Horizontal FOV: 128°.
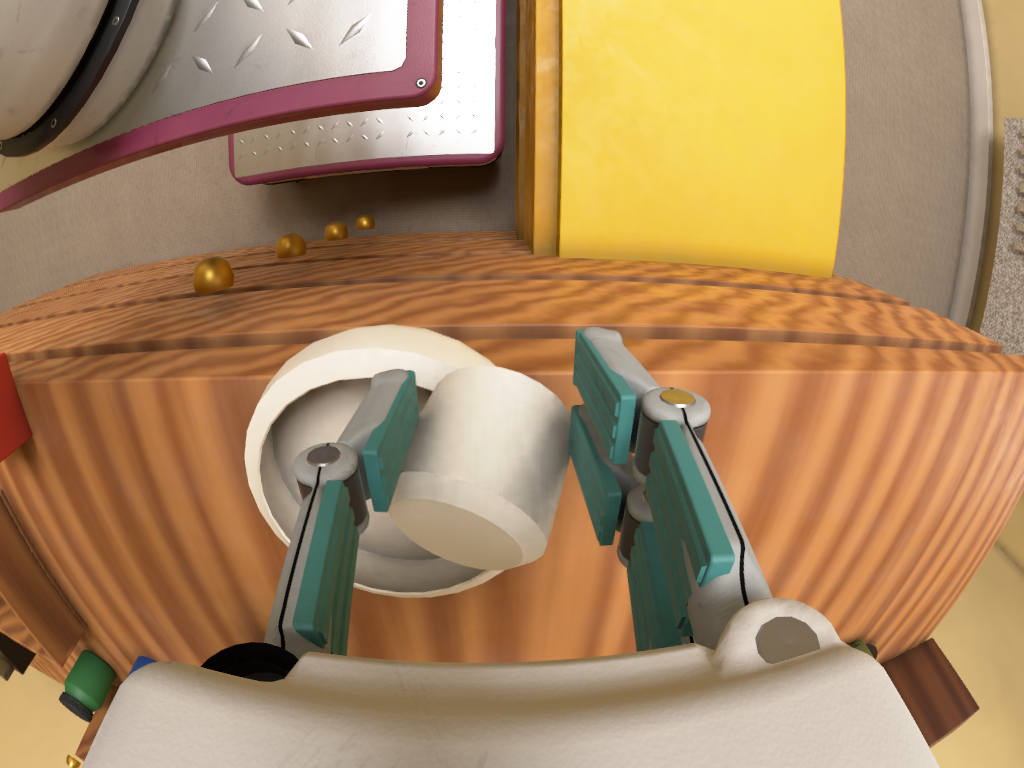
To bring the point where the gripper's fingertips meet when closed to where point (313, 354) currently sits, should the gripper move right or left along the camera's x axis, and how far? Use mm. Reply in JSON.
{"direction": "left", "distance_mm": 76}

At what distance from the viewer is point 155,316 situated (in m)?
0.342

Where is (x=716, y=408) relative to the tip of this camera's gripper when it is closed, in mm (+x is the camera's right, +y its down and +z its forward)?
(112, 2, 93)

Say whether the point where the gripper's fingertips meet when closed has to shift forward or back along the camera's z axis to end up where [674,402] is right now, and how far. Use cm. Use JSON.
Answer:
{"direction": "back", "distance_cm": 4.2}

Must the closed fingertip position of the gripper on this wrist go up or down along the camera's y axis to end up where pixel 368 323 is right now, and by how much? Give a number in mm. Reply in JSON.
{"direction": "up", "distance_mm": 51}

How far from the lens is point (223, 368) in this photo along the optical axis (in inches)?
8.44

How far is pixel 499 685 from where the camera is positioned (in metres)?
0.038

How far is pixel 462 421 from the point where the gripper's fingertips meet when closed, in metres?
0.011

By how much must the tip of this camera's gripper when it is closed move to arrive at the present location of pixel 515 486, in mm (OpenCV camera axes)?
(6, 18, -5)

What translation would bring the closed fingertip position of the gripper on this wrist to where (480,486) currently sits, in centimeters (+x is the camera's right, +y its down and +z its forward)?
(-0.4, 1.7, -1.0)

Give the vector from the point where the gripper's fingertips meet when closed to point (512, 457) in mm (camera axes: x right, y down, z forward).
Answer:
(5, 10, -1)

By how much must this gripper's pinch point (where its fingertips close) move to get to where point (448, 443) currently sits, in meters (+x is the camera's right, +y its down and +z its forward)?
(-0.013, 0.006, -0.001)

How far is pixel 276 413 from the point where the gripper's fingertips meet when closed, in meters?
0.103

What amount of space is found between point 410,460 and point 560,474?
0.048 metres

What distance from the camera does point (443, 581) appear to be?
0.235 meters

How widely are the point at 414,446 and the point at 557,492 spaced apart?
47mm

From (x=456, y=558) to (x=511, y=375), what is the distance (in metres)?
0.066

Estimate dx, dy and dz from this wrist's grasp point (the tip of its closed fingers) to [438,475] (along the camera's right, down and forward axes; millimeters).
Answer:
(-15, 14, -8)

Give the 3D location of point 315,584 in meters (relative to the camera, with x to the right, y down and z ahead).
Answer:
(-0.031, 0.031, 0.062)

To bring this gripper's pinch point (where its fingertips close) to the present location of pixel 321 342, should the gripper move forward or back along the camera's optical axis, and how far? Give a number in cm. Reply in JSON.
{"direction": "forward", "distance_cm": 5.2}
